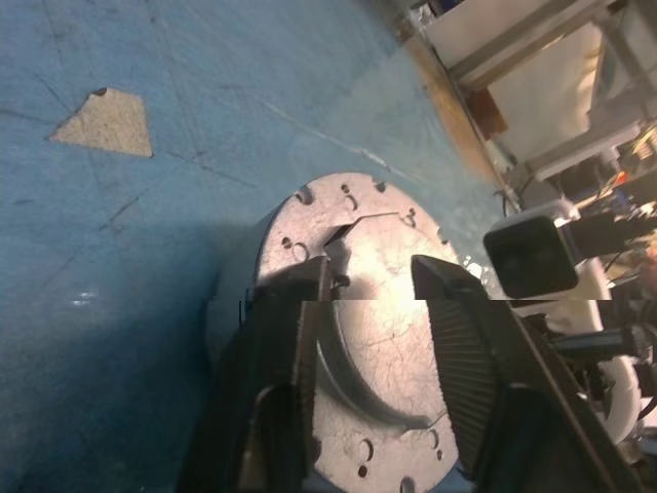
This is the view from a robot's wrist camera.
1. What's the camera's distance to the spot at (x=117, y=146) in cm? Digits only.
12.0
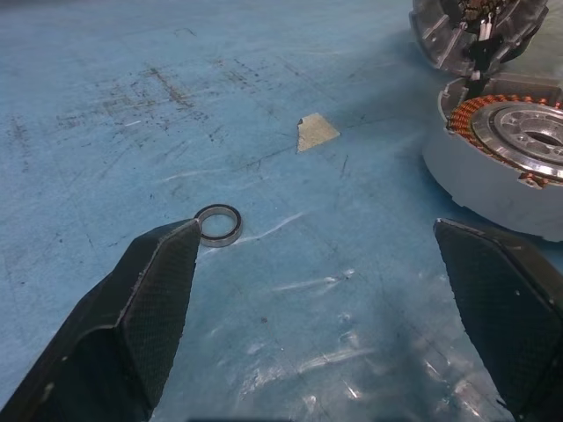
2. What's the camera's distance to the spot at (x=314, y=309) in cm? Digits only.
12.0
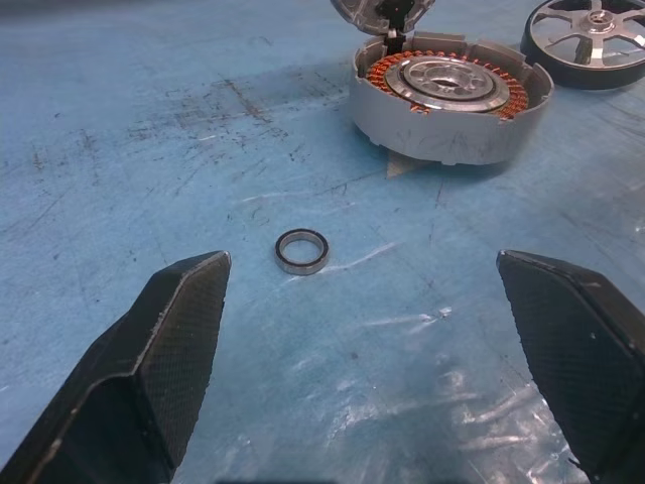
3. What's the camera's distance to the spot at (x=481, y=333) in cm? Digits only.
13.1
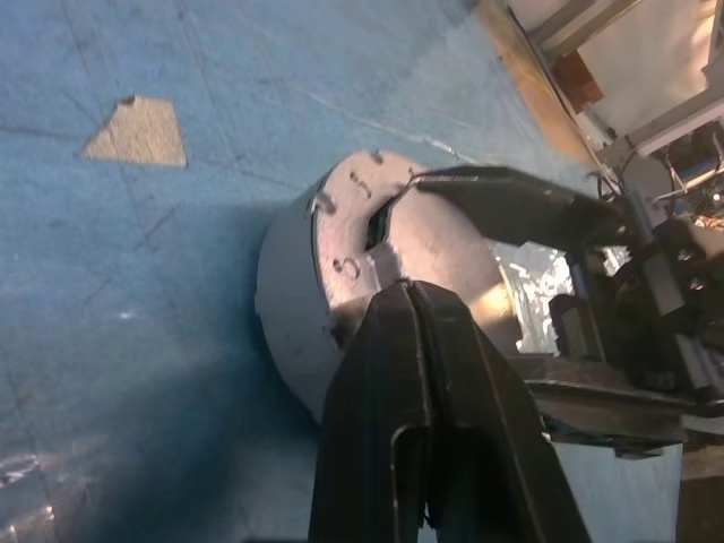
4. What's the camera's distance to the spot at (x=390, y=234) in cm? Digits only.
12.0
